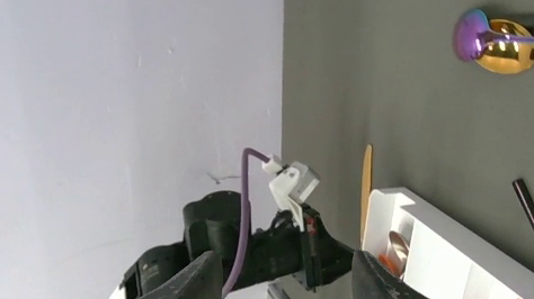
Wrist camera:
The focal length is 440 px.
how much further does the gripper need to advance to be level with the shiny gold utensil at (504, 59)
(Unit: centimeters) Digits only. 22.6
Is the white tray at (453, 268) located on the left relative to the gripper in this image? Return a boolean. false
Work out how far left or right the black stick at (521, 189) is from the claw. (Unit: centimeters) right by 18.4
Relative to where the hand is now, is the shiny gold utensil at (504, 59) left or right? right
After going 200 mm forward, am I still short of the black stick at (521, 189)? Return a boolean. false
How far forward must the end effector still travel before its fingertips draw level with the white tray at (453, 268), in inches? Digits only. 5.4
